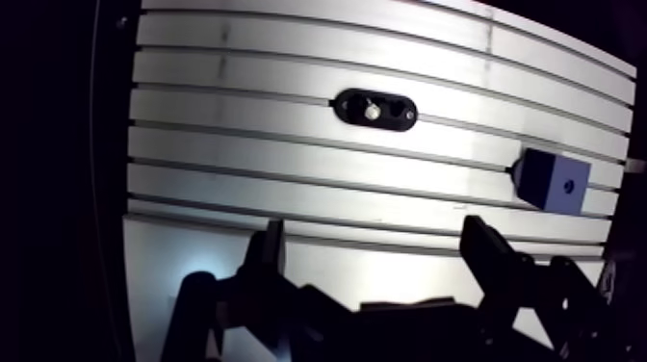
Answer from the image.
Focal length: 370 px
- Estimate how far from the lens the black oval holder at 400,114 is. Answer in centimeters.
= 43.9
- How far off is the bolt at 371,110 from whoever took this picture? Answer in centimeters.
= 39.7
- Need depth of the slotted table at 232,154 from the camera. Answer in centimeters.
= 45.9
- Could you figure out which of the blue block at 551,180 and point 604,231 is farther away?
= point 604,231
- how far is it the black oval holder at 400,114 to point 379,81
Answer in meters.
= 0.048
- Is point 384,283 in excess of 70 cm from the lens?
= nope
